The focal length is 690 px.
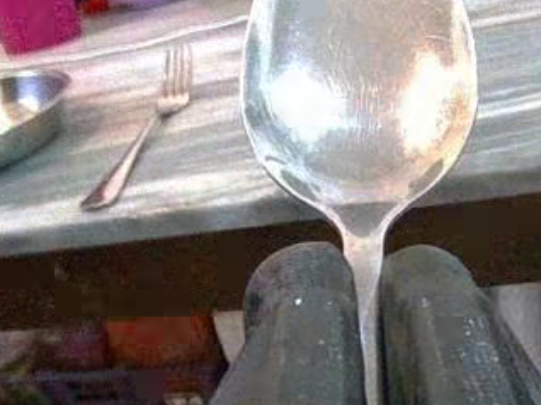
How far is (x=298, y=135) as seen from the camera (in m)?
0.122

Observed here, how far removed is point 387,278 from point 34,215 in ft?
1.054

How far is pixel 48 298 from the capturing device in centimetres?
41.6

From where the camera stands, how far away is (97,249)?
38.4 cm

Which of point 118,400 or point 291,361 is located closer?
point 291,361

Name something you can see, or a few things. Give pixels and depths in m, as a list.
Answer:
- fork (176, 94): 0.502 m
- spoon (358, 39): 0.122 m

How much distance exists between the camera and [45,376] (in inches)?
44.69

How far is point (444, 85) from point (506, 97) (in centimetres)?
28.5

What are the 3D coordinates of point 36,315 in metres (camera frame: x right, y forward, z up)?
(-0.142, 0.428, -0.069)

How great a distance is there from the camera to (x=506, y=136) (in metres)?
0.341

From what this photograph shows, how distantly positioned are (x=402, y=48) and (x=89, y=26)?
0.727m

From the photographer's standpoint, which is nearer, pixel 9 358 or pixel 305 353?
pixel 305 353

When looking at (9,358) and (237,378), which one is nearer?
(237,378)

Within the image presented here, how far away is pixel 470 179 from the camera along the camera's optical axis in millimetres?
322

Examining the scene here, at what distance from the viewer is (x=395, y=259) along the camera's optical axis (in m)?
0.105

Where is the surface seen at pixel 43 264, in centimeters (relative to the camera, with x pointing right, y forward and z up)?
(-12.7, 39.6, -3.5)

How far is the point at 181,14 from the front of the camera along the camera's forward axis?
29.44 inches

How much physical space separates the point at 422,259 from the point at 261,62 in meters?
0.048
